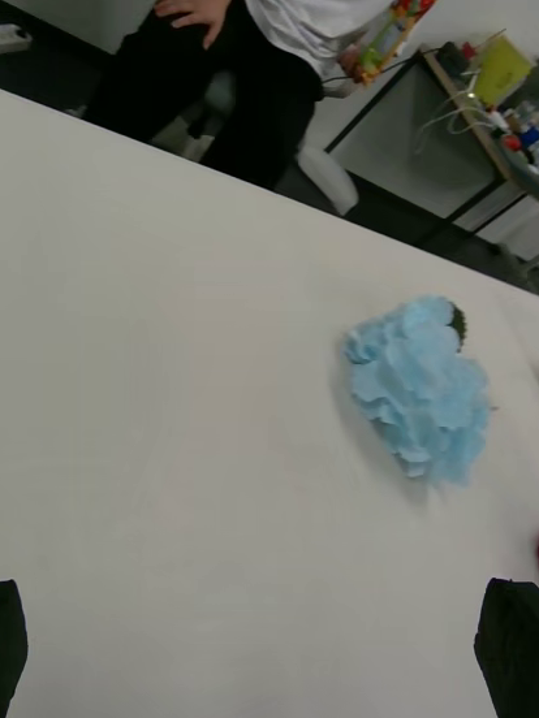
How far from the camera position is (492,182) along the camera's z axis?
6.244 feet

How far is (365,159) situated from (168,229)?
2.48 m

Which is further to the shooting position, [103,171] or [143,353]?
[103,171]

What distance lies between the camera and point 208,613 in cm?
27.3

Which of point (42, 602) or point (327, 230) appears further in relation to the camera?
point (327, 230)

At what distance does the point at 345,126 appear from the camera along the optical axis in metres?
2.42

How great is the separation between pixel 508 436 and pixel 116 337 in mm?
495

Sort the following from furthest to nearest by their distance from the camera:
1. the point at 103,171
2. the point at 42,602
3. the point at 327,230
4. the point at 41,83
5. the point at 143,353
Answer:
1. the point at 41,83
2. the point at 327,230
3. the point at 103,171
4. the point at 143,353
5. the point at 42,602

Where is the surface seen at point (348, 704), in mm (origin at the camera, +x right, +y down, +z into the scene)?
(45, 199, 299)

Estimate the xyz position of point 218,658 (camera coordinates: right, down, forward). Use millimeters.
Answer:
(-26, 154, 264)

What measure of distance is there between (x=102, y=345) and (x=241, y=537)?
145mm

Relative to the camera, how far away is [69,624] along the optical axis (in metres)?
0.23

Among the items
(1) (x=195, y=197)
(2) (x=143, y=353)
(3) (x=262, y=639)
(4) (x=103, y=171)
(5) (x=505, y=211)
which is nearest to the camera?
(3) (x=262, y=639)

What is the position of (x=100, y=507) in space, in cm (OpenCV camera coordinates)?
(-8.7, 7.7, 26.4)

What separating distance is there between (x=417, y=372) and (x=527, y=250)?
401.0 cm

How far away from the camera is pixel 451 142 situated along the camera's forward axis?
8.758ft

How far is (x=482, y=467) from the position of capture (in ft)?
1.77

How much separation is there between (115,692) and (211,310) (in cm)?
25.2

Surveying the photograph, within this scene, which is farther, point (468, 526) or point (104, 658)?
point (468, 526)

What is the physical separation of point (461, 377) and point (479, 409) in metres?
0.03

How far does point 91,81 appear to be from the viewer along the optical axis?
5.704 feet

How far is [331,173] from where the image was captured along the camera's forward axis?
2385mm

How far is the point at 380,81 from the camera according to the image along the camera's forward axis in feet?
7.38
